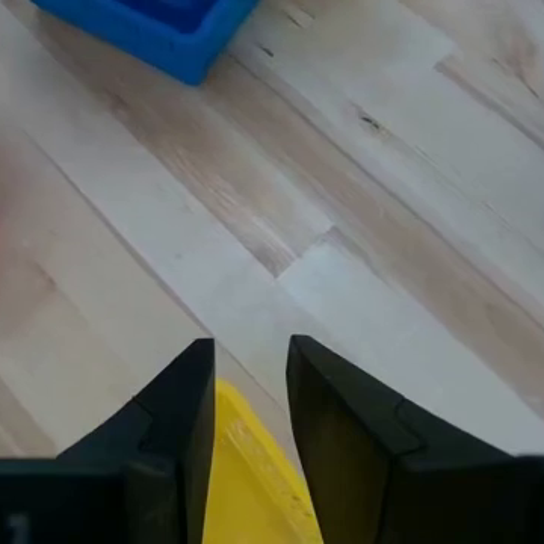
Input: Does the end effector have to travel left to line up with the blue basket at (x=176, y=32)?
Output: yes
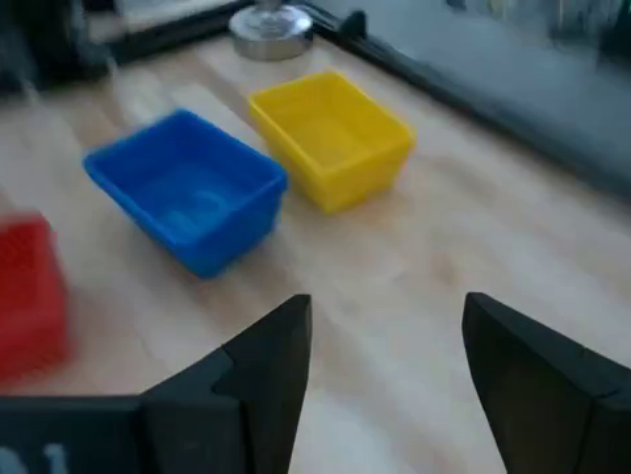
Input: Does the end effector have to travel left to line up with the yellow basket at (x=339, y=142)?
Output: yes
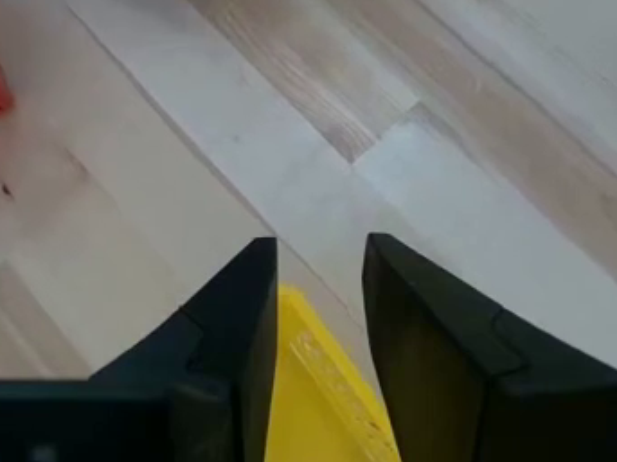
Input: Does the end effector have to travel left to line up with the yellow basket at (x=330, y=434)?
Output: no
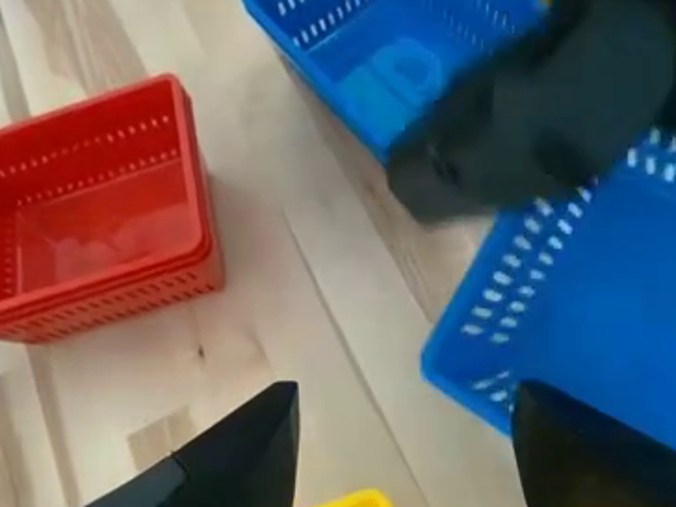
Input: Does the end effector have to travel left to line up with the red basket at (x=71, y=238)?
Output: yes
